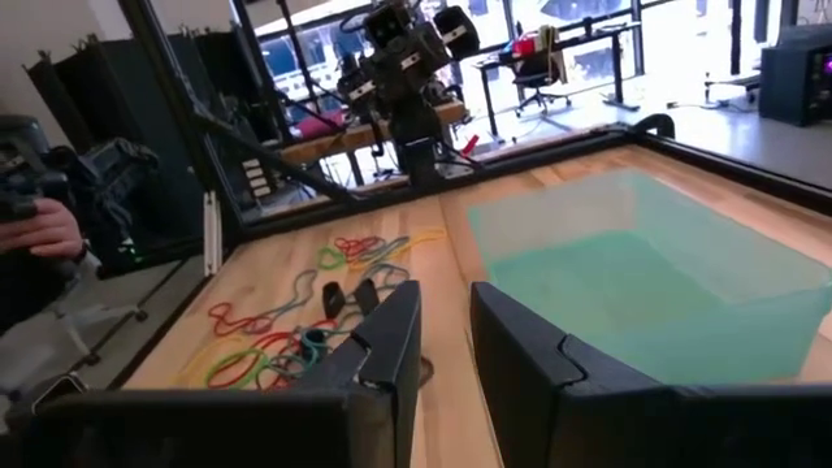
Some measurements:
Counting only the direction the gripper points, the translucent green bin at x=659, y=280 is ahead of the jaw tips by 24.1 centimeters.
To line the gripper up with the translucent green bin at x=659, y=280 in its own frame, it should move 20.8 centimeters right and 11.6 centimeters down.
